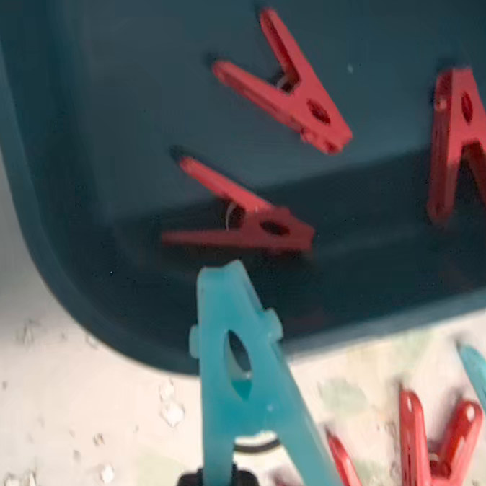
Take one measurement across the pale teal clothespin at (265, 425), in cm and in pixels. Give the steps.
Real size ≈ 2.0 cm
Opposite edges: (203, 451), (307, 409)
Apparent size = √((307 - 203)² + (451 - 409)²) = 112 px
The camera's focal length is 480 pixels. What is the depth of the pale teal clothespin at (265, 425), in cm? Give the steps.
Depth = focal length · real size / apparent size = 480 · 2.0 / 112 = 8.6 cm
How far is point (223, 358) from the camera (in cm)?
8.5
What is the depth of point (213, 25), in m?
0.186
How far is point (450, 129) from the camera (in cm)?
18.8
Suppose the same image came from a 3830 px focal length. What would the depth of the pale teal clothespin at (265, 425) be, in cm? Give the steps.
Depth = focal length · real size / apparent size = 3830 · 2.0 / 112 = 68.4 cm
